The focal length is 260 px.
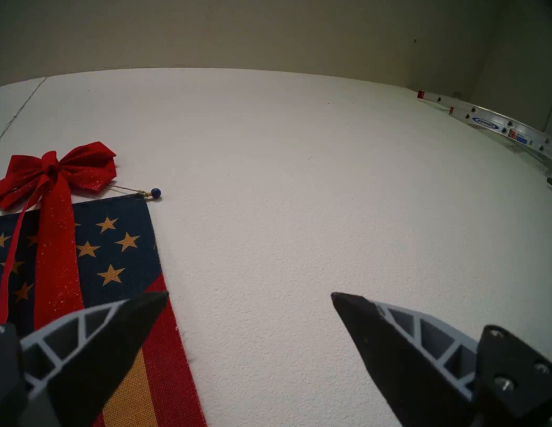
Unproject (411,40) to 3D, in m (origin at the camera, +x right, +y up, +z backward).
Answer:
(1.278, 1.608, -2.219)

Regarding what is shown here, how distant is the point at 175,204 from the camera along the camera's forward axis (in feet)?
1.553

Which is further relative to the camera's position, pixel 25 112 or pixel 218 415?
pixel 25 112

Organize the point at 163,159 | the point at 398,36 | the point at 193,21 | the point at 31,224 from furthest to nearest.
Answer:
the point at 398,36 > the point at 193,21 > the point at 163,159 > the point at 31,224

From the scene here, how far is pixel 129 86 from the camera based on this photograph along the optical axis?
1060 mm

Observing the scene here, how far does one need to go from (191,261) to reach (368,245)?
324 mm

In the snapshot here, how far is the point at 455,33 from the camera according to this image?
239.3 cm

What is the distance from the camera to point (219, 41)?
1521 millimetres

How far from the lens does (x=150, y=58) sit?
1.381 m

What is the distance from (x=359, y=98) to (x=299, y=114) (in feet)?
2.474

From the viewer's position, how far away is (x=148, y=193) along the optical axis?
0.470m

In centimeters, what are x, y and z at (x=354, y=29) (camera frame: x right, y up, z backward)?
(62.9, 143.5, -189.7)

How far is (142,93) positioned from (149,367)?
1096mm

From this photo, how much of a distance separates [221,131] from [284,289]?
1.913 ft

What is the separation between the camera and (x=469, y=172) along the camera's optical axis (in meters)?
0.963

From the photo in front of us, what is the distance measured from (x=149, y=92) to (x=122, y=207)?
81.2 centimetres

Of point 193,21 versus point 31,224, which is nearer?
point 31,224

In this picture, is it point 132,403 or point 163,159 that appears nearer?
point 132,403

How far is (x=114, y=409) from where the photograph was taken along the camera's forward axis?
196mm

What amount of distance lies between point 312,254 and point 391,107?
58.54 inches

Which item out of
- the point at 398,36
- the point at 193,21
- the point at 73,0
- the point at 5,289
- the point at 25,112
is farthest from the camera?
the point at 398,36

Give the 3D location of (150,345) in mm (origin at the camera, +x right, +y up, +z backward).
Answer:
(-138, -146, -254)

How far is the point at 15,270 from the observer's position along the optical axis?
28.2cm
